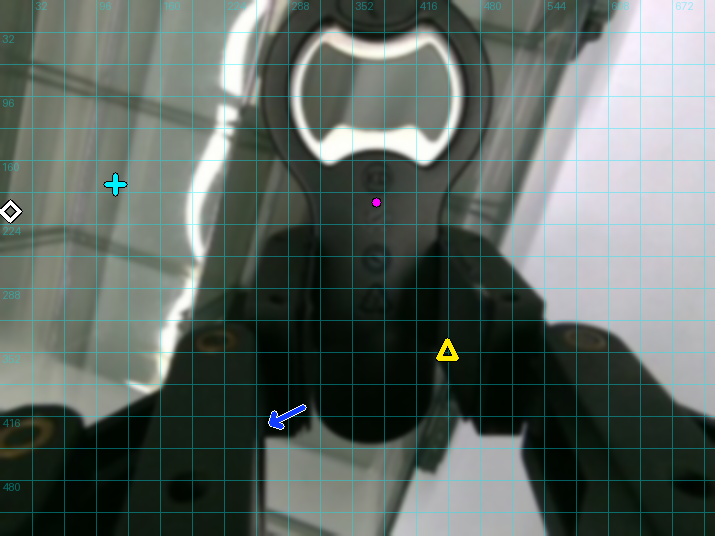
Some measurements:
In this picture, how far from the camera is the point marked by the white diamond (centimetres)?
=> 13.6 cm.
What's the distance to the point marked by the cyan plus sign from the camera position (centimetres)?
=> About 15.7 cm from the camera.
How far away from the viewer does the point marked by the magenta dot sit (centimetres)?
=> The point marked by the magenta dot sits about 8.9 cm away.
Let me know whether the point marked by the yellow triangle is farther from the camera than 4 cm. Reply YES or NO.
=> YES
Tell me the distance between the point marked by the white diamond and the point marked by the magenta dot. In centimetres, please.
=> Around 11.4 cm, point to point.
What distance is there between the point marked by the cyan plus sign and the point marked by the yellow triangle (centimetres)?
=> Looks like 12.6 cm.
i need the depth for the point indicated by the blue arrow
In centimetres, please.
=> I'd estimate 7.6 cm.
